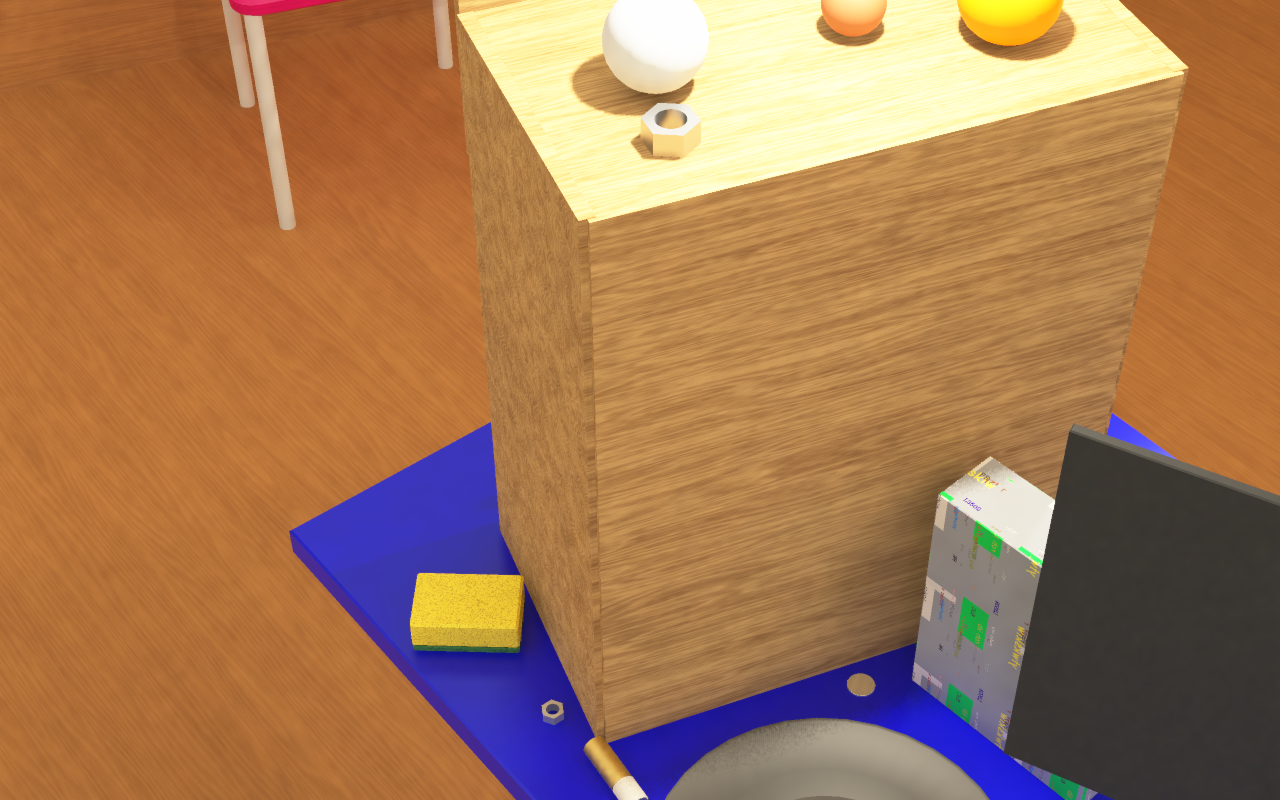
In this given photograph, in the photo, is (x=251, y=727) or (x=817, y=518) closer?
(x=817, y=518)

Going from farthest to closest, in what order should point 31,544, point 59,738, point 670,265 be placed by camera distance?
point 31,544 > point 59,738 > point 670,265

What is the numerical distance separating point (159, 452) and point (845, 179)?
201.5cm

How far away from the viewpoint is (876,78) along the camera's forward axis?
4.115ft

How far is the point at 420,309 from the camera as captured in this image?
324.8 cm

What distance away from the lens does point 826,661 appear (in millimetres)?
1544

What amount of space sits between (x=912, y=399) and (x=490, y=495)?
0.461 meters

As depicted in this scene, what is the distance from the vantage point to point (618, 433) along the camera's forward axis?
128.0cm

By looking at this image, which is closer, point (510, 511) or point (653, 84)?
point (653, 84)

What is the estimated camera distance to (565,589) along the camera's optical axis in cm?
146.9

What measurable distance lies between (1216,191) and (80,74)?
6.901 feet

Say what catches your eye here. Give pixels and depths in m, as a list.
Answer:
- nut (553, 717): 1.513 m

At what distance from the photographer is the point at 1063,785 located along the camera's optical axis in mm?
1457

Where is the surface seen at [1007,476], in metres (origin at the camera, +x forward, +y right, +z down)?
(1.410, 0.263, 0.055)

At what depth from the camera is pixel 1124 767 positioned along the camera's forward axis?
1.336 metres

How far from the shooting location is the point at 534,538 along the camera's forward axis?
1.531 metres

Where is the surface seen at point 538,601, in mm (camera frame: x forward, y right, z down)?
(1584, -82, 162)

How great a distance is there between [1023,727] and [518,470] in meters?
0.428
